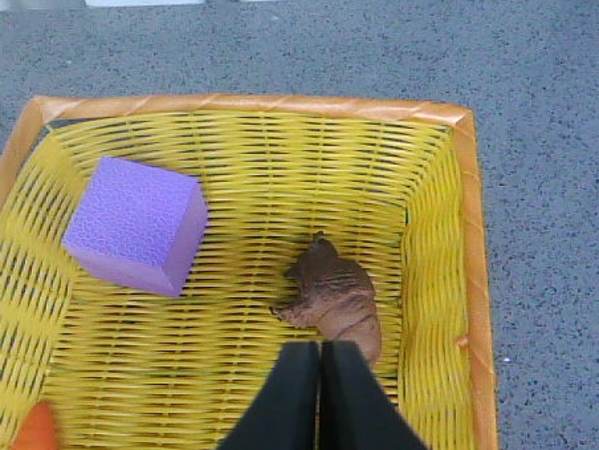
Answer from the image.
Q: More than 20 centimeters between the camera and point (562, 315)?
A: yes
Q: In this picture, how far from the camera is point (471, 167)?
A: 39.0 centimeters
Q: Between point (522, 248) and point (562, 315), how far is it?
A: 5.0 centimeters
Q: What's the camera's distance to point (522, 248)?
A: 42.8 centimeters
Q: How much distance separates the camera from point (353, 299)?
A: 38.4 centimeters
